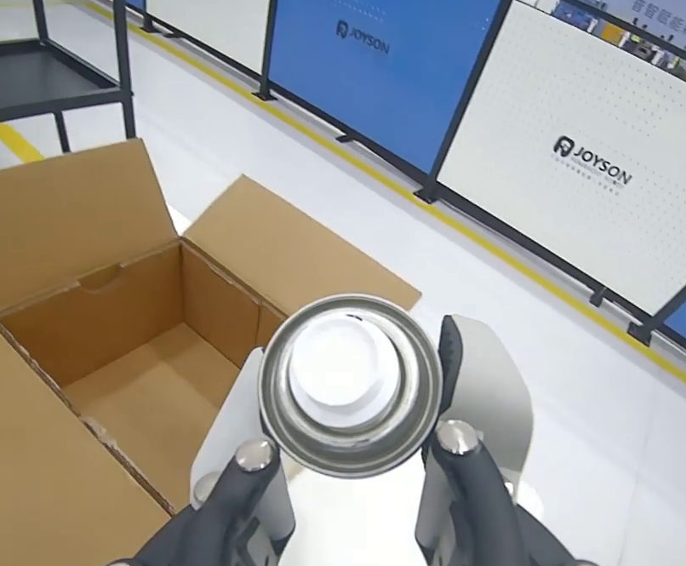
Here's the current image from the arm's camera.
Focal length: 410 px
* **farther from camera (the point at (551, 71) vs the point at (131, 334)):** point at (551, 71)
* **the point at (508, 325) compared to the point at (153, 42), nearer:** point at (508, 325)
* **camera-to-point at (156, 9) distance (m):** 3.44
* **camera range to the point at (575, 345) (m):** 1.89
